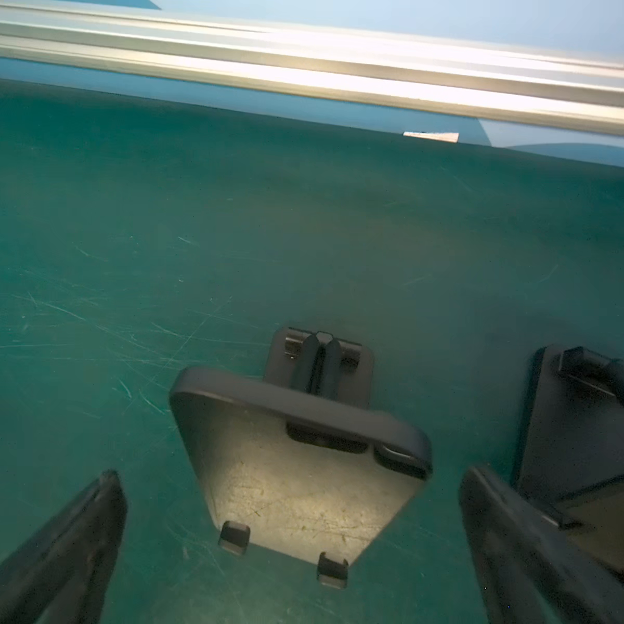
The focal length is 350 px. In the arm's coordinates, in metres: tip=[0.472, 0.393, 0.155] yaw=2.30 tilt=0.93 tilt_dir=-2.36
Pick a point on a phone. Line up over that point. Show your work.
Phone: at (269, 464)
Spot straight below the gripper: (287, 499)
Gap right in the image ≈ -0.004 m
Gap up in the image ≈ 0.009 m
Image right, in the arm's axes = (cos(yaw), sin(yaw)) = (cos(2.30), sin(2.30)) = (-0.666, 0.746)
Image up, in the arm's axes = (-sin(yaw), cos(yaw)) = (-0.746, -0.666)
Move = gap right × image right + gap up × image up = -0.004 × (-0.666, 0.746) + 0.009 × (-0.746, -0.666) = (-0.004, -0.009) m
Goal = tip + move = (0.472, 0.393) + (-0.004, -0.009) = (0.468, 0.384) m
Distance to move = √((-0.004)² + (-0.009)²) = 0.010 m
Lined up before moving (within 0.02 m)? 0.010 < 0.02, so yes
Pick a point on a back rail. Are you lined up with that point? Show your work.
Back rail: at (324, 70)
Spot straight below the gripper: (287, 499)
Gap right in the image ≈ 0.026 m
Gap up in the image ≈ 0.256 m
Image right, in the arm's axes = (cos(yaw), sin(yaw)) = (cos(2.30), sin(2.30)) = (-0.666, 0.746)
Image up, in the arm's axes = (-sin(yaw), cos(yaw)) = (-0.746, -0.666)
Move = gap right × image right + gap up × image up = 0.026 × (-0.666, 0.746) + 0.256 × (-0.746, -0.666) = (-0.208, -0.151) m
Goal = tip + move = (0.472, 0.393) + (-0.208, -0.151) = (0.264, 0.242) m
Distance to move = √((-0.208)² + (-0.151)²) = 0.257 m
Lined up (within 0.02 m)? 0.257 ≥ 0.02, so no
